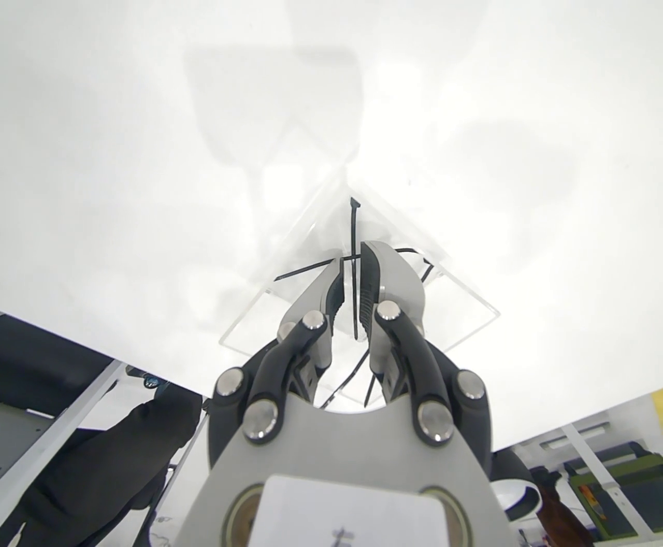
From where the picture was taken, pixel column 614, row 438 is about 166.5 centimetres away.
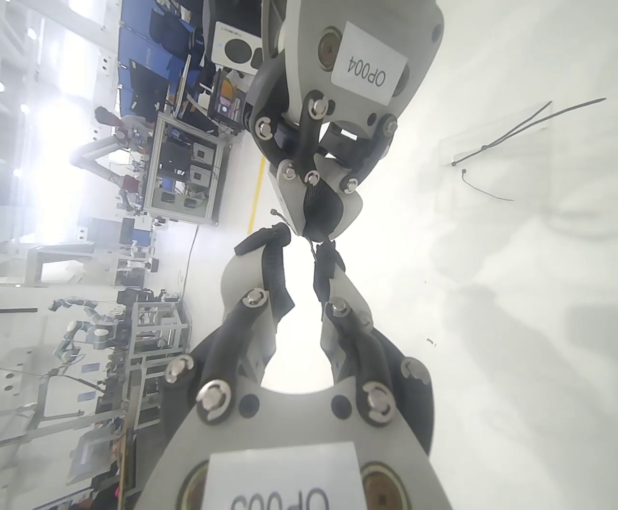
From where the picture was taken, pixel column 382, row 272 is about 34.5 centimetres away.
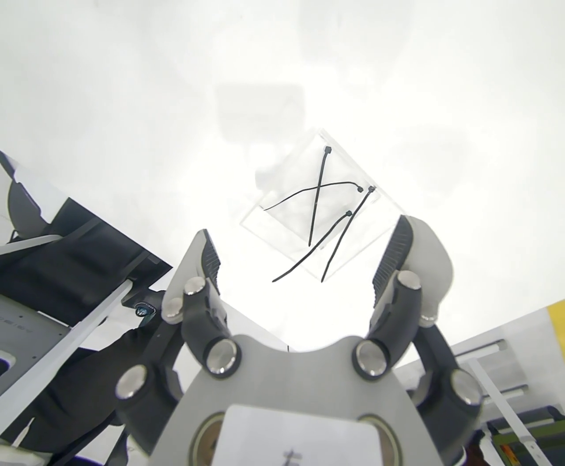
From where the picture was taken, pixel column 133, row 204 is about 19.3 centimetres away.
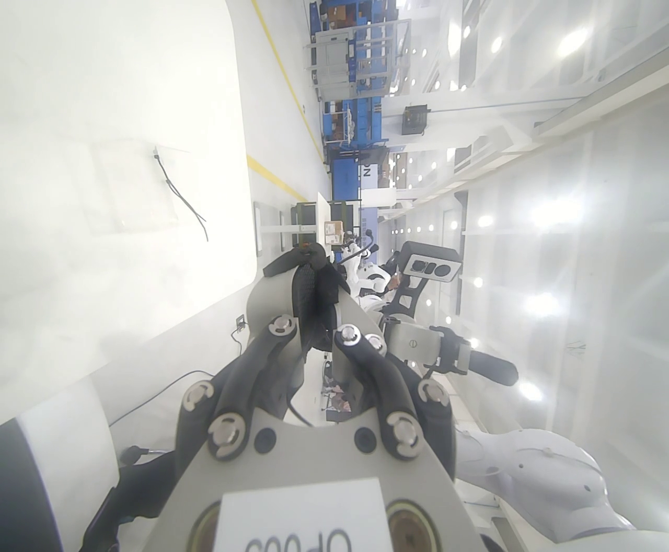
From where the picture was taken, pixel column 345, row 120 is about 505.9 centimetres away.
